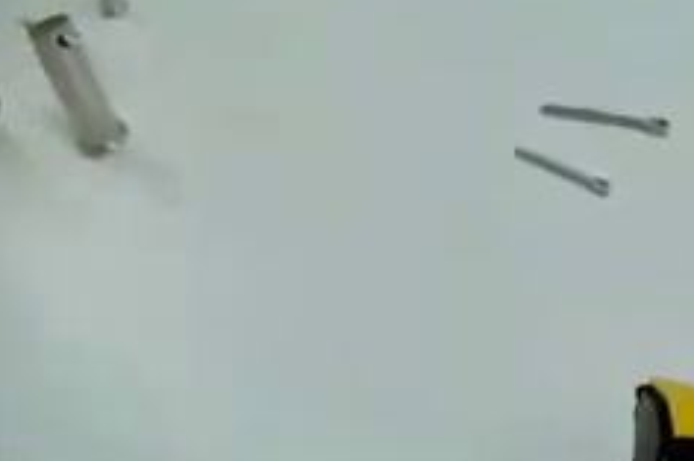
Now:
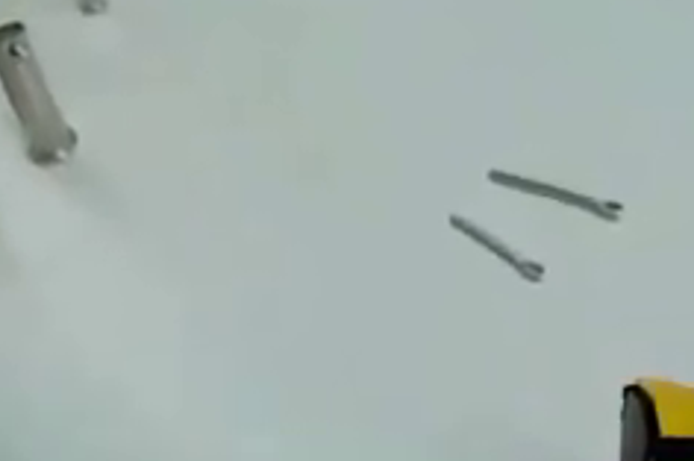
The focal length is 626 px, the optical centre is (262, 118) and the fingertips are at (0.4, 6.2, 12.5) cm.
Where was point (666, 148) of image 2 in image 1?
out of view
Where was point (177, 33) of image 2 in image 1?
[206, 23]
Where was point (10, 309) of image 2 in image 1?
[66, 298]
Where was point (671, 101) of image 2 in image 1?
[691, 30]
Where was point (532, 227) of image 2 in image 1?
[592, 149]
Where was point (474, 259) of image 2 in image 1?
[541, 185]
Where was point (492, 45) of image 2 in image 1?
out of view
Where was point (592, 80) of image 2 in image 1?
[614, 19]
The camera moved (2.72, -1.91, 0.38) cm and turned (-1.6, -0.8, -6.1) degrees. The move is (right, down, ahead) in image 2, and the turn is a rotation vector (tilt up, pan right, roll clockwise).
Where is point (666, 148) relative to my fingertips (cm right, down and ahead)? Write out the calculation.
In image 1: out of view, so can't triangulate
Depth: about 21.7 cm
Right of the camera: about 16.4 cm
Down from the camera: about 1.2 cm
Offset = (right, down, depth) - fingertips = (16.4, 1.2, 21.7) - (0.4, 6.2, 12.5) = (16.0, -5.0, 9.2) cm
Between the fingers? no
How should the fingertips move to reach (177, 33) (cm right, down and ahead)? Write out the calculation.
In image 1: (206, 23)
Lens distortion: small
Corrected for the turn = (206, 23) rotated by (1.6, 0.8, 6.1) degrees = (226, 0)
Parallax in x = 226 - 177 = 49 px
Pixels from centre = 226 - 262 = -36 px
Depth = (focal length * move right - pixels from centre * move ahead) / parallax = (626 * 2.72 - (-36) * 0.38) / 49 = (1702.72 - (-13.68)) / 49 = 1716.4 / 49 = 35.0 cm
Right of the camera = (x - centre x) * depth / focal length = (177 - 262) * 35.0 / 626 = -4.8 cm
Down from the camera = (y - centre y) * depth / focal length = (33 - 118) * 35.0 / 626 = -4.8 cm
Offset = (right, down, depth) - fingertips = (-4.8, -4.8, 35.0) - (0.4, 6.2, 12.5) = (-5.2, -11.0, 22.5) cm
Between the fingers? no
